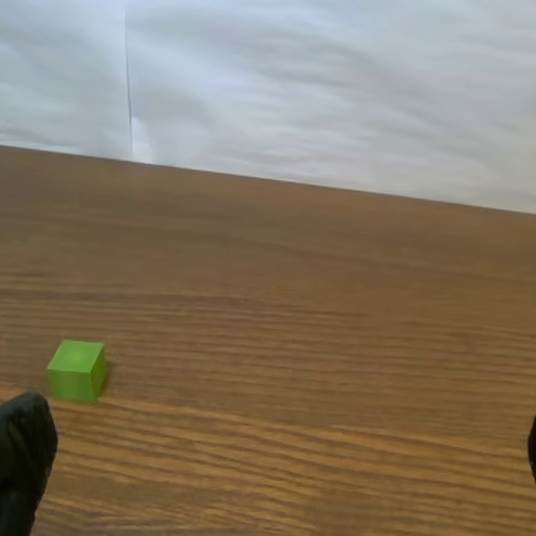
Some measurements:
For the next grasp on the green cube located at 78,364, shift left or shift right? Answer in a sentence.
To line up with the green cube located at 78,364, the gripper must shift left.
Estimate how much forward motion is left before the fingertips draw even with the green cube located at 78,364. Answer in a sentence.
Along the gripper's pointing direction, the green cube located at 78,364 lies ahead of the fingertips by 6.4 in.
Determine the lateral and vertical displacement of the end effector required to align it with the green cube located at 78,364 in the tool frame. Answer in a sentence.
To line the gripper up with the green cube located at 78,364 in its own frame, it should move 5.3 in to the left and 4.7 in down.
